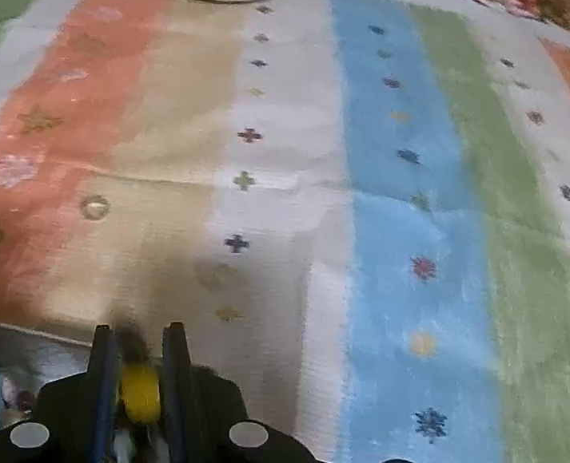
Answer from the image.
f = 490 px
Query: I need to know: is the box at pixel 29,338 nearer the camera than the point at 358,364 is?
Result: yes
